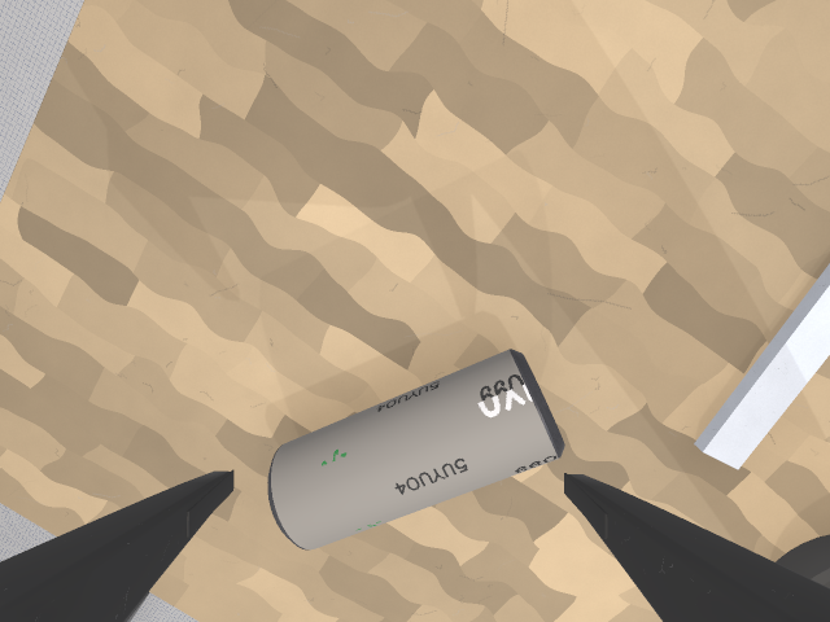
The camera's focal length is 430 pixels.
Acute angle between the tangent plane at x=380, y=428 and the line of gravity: 32 deg
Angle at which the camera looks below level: 76 deg
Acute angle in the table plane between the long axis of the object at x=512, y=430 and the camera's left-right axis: 26 deg
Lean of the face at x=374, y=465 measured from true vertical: 64 deg
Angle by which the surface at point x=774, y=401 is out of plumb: 90 deg
